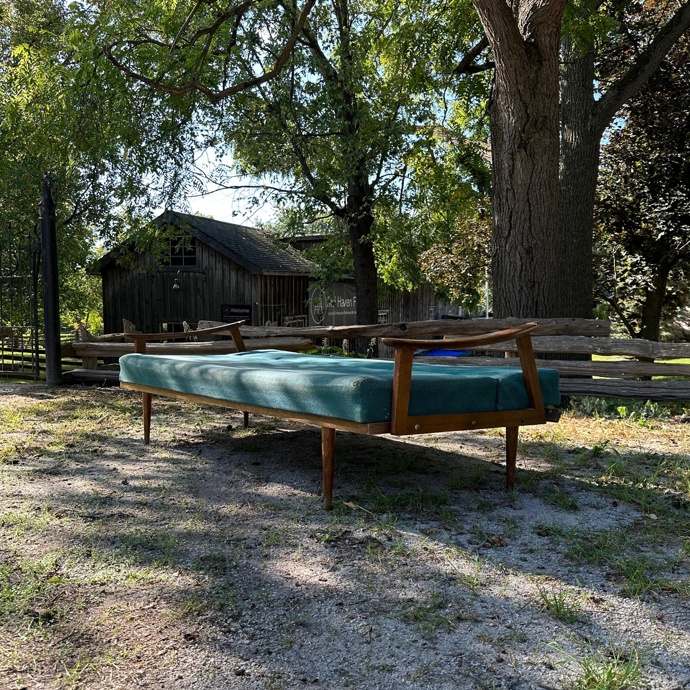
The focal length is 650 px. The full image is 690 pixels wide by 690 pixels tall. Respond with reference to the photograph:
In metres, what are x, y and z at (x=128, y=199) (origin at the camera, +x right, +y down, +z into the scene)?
(-4.12, -2.77, 12.39)

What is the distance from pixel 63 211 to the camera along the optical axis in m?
18.6

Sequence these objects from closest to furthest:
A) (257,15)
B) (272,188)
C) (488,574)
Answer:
(488,574), (257,15), (272,188)

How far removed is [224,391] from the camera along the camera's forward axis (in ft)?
13.7

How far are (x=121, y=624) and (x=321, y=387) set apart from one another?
144 cm

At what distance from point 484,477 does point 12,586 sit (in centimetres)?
278

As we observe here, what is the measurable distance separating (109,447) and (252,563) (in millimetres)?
2855

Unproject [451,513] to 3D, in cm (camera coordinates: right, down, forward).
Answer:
(58, 91, 352)

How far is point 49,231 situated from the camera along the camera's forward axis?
9030 millimetres

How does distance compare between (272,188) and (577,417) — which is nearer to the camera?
(577,417)

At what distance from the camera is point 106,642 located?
2174 millimetres

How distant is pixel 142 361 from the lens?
5149 millimetres

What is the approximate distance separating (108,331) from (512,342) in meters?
19.4

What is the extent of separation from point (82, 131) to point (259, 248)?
1305 cm

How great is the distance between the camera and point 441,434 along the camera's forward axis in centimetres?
591

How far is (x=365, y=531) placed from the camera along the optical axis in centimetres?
324

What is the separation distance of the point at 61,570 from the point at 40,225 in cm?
754

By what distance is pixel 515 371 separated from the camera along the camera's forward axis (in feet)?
12.2

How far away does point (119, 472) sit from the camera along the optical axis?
14.7ft

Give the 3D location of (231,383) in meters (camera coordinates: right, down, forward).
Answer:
(-0.71, 0.24, 4.07)

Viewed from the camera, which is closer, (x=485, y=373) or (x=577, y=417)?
(x=485, y=373)

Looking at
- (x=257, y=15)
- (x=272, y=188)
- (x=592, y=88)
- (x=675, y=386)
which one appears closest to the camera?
(x=675, y=386)
